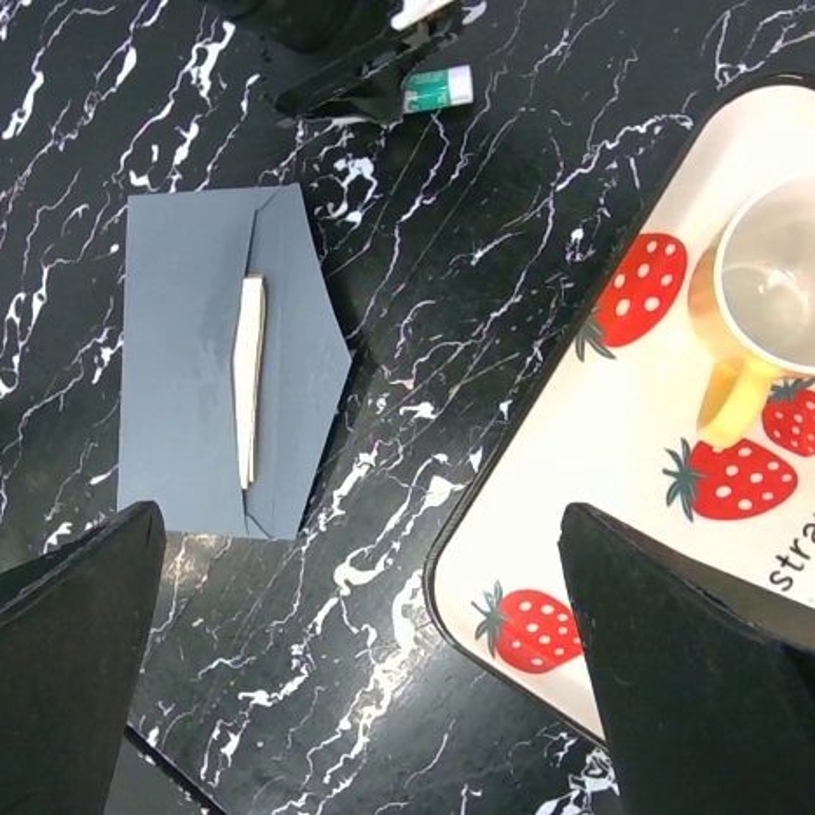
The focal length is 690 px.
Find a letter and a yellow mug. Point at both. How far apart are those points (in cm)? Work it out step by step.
Letter: at (250, 376), depth ≈ 42.5 cm
Yellow mug: at (807, 280), depth ≈ 33.8 cm
Offset across the image ≈ 29.5 cm
Depth offset = 42.5 − 33.8 = 8.7 cm
Distance = √(offset across the image² + depth offset²) = √(29.5² + 8.7²) = 30.8 cm
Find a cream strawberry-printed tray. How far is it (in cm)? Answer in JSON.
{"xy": [561, 451], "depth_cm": 38.3}
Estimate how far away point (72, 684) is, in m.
0.10
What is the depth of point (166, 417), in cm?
44.1
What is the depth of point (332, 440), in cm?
42.0
